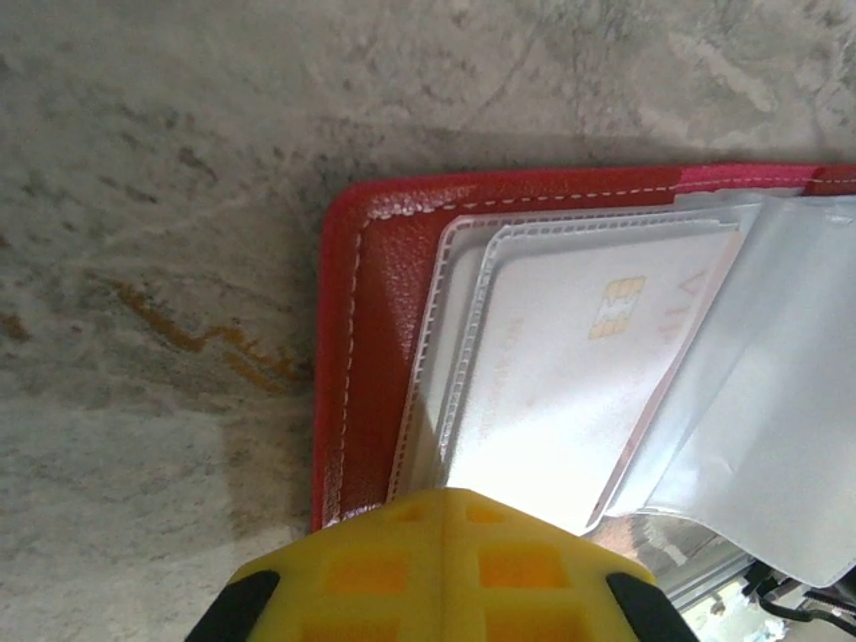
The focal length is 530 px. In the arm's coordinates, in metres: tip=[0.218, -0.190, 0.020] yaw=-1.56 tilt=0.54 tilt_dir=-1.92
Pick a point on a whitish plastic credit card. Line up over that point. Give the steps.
Whitish plastic credit card: pixel (562, 349)
Where the gripper would land: (412, 472)
Offset right in the image: about 0.025 m
Offset up in the image: about 0.025 m
Image right, in the arm's axes = (cos(yaw), sin(yaw)) = (cos(-1.56), sin(-1.56)) = (0.011, -1.000)
Image up, in the arm's axes = (-sin(yaw), cos(yaw)) = (1.000, 0.011)
Move = offset right * image right + offset up * image up = 0.025 * (0.011, -1.000) + 0.025 * (1.000, 0.011) = (0.025, -0.025) m
Target = tip + move = (0.218, -0.190) + (0.025, -0.025) = (0.243, -0.215) m
Distance to move = sqrt(0.025^2 + (-0.025)^2) = 0.035 m
Already lined up (within 0.02 m)? 0.035 >= 0.02, so no
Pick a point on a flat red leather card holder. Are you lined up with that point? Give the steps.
Flat red leather card holder: pixel (368, 335)
Where the gripper would land: (412, 472)
Offset right in the image: about -0.008 m
Offset up in the image: about 0.039 m
Image right, in the arm's axes = (cos(yaw), sin(yaw)) = (cos(-1.56), sin(-1.56)) = (0.011, -1.000)
Image up, in the arm's axes = (-sin(yaw), cos(yaw)) = (1.000, 0.011)
Move = offset right * image right + offset up * image up = -0.008 * (0.011, -1.000) + 0.039 * (1.000, 0.011) = (0.039, 0.008) m
Target = tip + move = (0.218, -0.190) + (0.039, 0.008) = (0.257, -0.182) m
Distance to move = sqrt(0.039^2 + 0.008^2) = 0.040 m
Lined up (within 0.02 m)? 0.040 >= 0.02, so no
